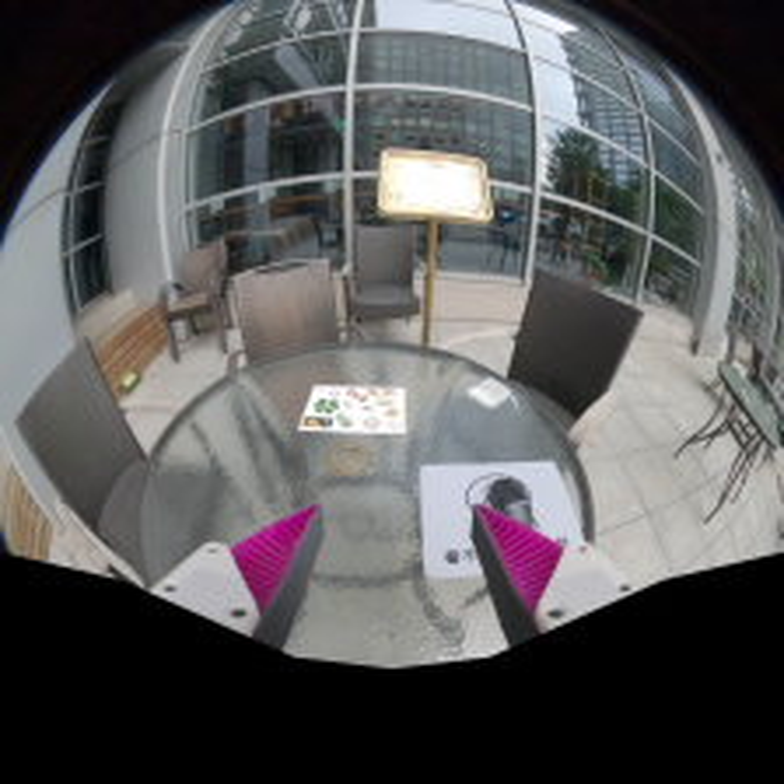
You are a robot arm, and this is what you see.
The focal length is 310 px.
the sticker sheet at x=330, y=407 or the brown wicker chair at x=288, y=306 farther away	The brown wicker chair.
